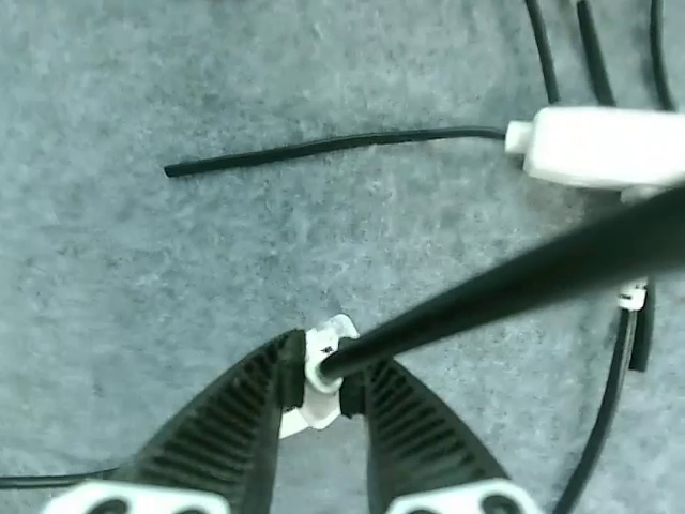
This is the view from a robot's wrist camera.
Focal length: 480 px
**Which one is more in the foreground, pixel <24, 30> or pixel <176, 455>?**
pixel <176, 455>

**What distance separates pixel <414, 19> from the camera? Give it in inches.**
7.1

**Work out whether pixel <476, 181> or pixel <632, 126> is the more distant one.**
pixel <476, 181>

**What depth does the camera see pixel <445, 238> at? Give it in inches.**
6.9

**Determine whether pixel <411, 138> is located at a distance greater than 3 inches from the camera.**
Yes.

